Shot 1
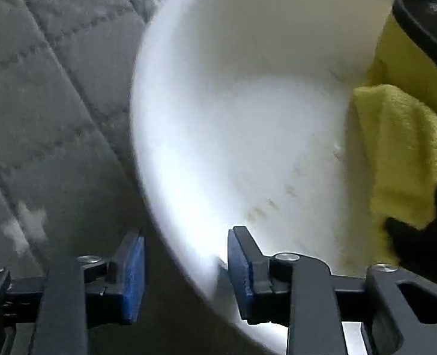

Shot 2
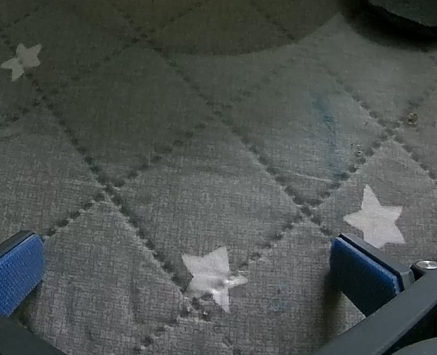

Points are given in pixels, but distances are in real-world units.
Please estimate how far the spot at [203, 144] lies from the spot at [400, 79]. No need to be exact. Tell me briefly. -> roughly 0.10 m
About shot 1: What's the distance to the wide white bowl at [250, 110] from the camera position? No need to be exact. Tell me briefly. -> Approximately 0.21 m.
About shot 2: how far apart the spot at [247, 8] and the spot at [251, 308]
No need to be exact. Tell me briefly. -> Around 0.14 m, point to point.
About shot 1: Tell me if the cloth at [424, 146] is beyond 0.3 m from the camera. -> No
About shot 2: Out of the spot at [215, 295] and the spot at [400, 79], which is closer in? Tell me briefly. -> Going with the spot at [215, 295].
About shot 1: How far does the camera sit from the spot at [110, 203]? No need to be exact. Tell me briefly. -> Approximately 0.19 m.
